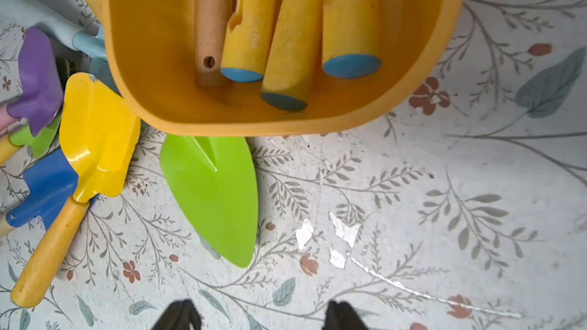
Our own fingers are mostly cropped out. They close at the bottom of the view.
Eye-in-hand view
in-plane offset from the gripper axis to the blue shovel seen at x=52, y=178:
19.4 centimeters to the left, then 8.0 centimeters down
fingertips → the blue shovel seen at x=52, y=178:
28.1 centimeters
